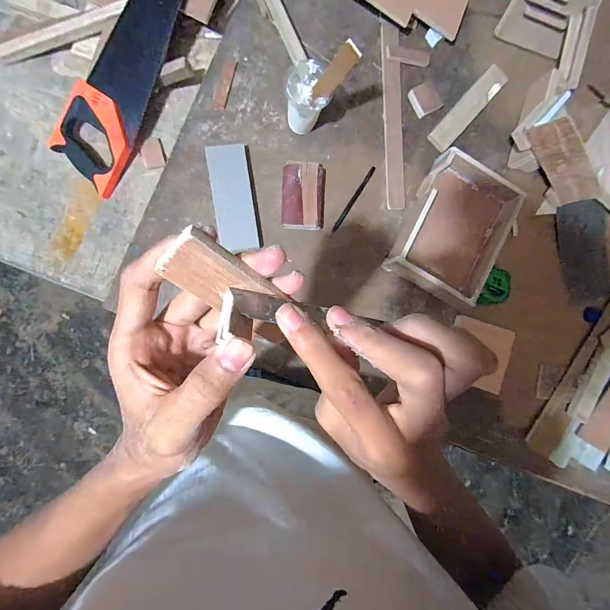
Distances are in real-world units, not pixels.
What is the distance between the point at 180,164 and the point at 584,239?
756 millimetres

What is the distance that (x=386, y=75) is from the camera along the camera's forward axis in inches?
22.56

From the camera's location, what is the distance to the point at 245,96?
1.777 ft

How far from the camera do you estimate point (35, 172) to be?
550 millimetres

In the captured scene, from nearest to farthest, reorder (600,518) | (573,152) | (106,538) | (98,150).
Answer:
1. (106,538)
2. (573,152)
3. (98,150)
4. (600,518)

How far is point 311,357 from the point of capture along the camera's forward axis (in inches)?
6.03

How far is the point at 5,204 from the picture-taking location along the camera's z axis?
1.773 ft

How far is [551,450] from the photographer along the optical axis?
0.613 metres

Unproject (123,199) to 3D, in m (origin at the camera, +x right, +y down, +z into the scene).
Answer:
(-0.319, -0.185, 0.568)

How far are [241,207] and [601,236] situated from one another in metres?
0.680

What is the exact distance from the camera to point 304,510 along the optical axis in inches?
10.14

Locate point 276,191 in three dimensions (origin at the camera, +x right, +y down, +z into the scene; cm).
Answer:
(-4.9, -19.4, 55.1)

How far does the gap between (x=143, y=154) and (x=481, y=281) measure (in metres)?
0.600

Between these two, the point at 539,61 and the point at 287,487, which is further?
the point at 539,61

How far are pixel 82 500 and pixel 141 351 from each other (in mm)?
129

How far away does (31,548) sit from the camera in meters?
0.235

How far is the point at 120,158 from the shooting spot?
1.772 ft

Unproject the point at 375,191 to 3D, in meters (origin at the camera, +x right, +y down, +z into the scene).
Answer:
(0.126, -0.202, 0.575)

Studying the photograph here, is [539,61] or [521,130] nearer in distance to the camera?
[521,130]

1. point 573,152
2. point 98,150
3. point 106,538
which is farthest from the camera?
point 98,150

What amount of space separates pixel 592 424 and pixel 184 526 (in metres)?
0.731

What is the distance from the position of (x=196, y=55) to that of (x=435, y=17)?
43.1cm

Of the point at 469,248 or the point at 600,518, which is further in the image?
the point at 600,518
